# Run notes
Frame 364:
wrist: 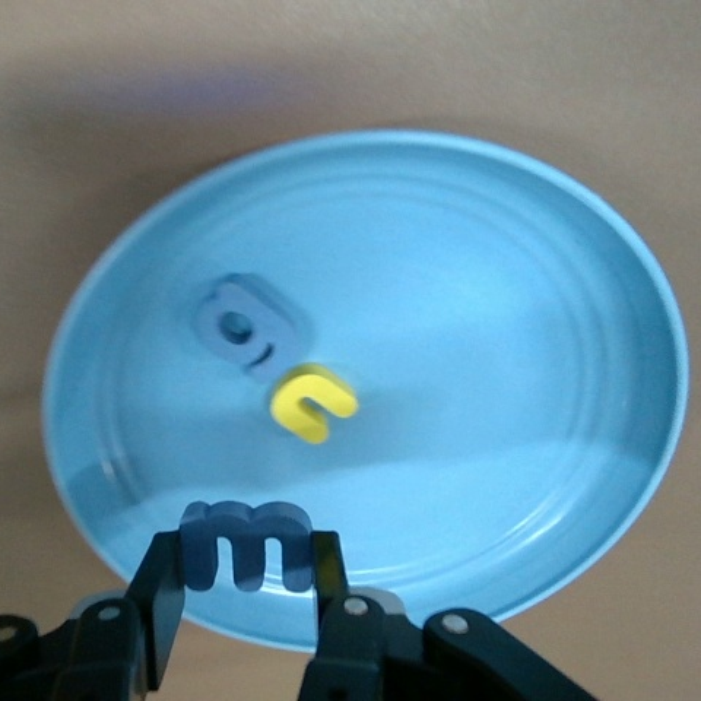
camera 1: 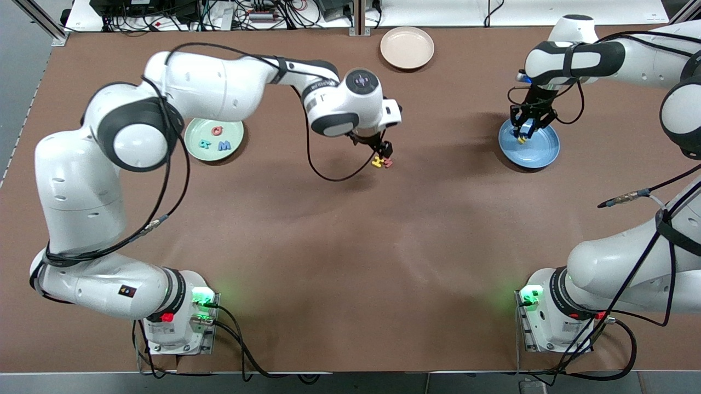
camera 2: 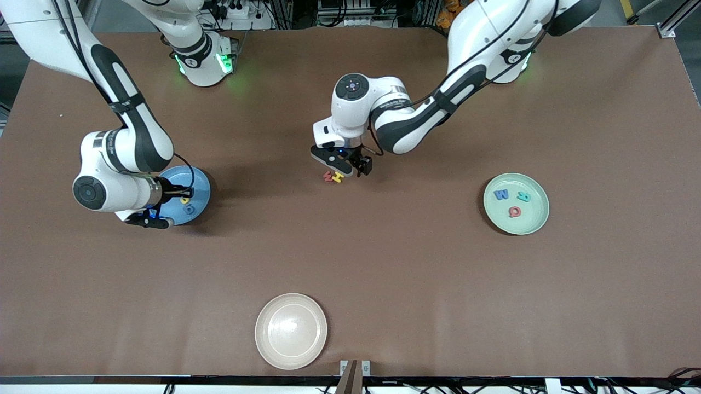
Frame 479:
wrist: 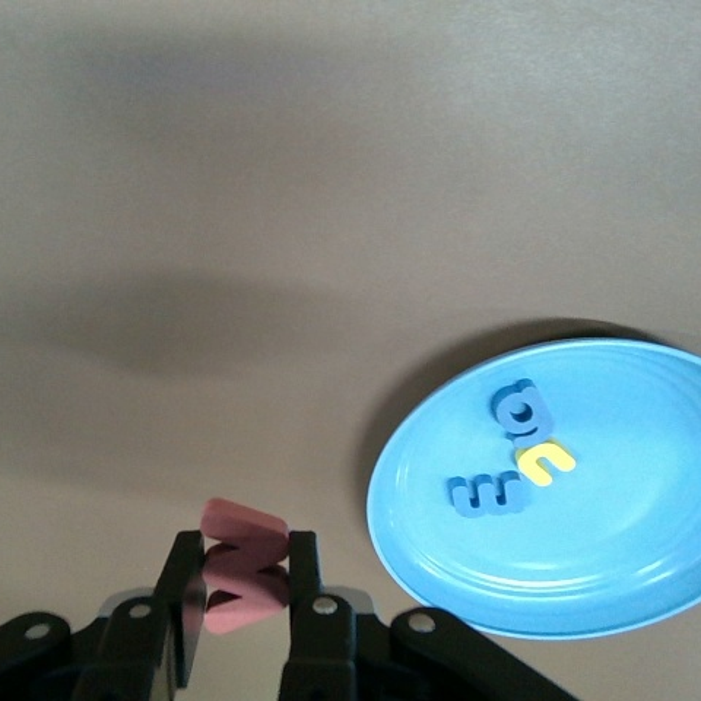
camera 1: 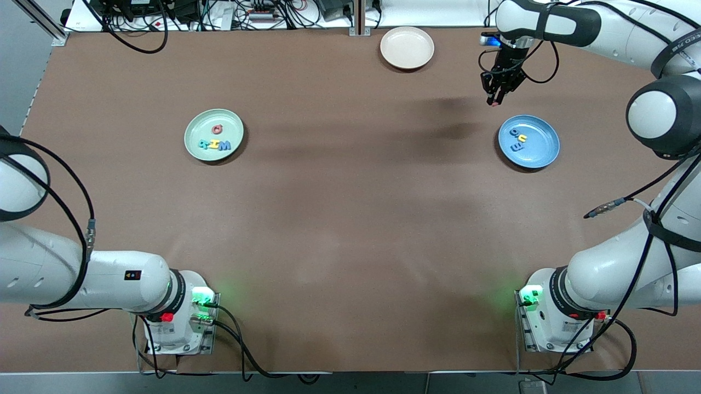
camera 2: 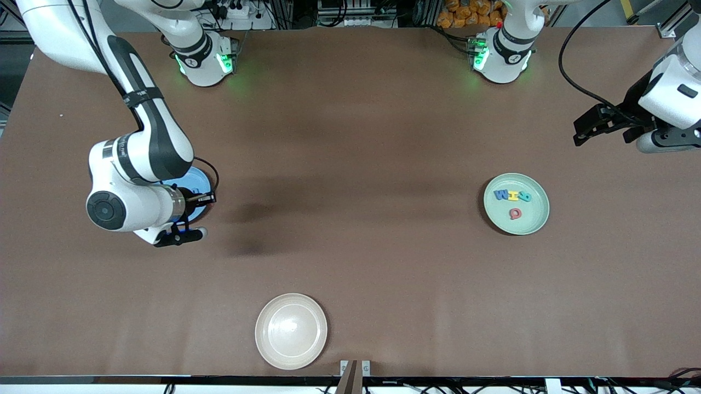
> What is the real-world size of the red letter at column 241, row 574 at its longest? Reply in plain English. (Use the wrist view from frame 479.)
Roughly 3.2 cm at its longest.
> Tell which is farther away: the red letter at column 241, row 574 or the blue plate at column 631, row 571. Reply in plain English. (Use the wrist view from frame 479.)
I'd go with the blue plate.
